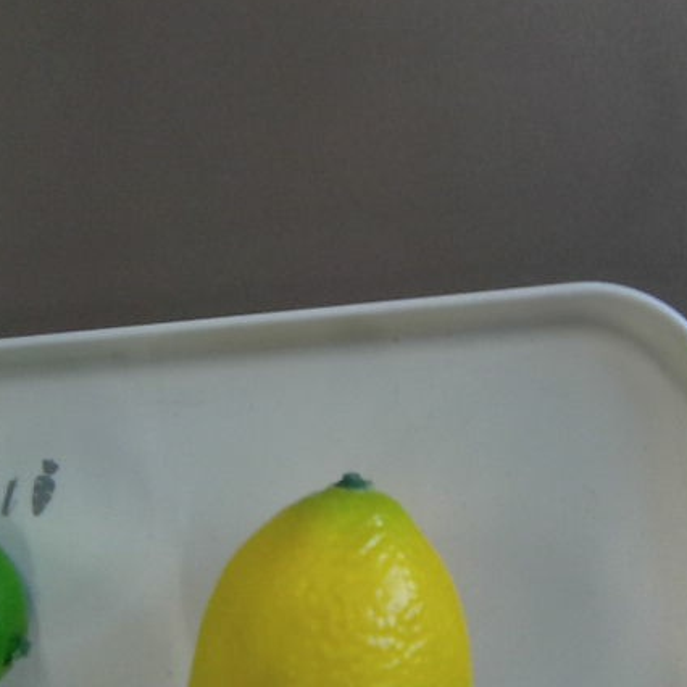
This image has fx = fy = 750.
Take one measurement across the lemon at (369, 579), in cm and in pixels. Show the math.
Real size ≈ 5.7 cm
Endpoints: (220, 579), (452, 579)
Size in the image = 452 − 220 = 232 px
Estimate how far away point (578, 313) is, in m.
0.20
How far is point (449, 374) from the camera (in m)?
0.21
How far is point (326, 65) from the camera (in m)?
0.22
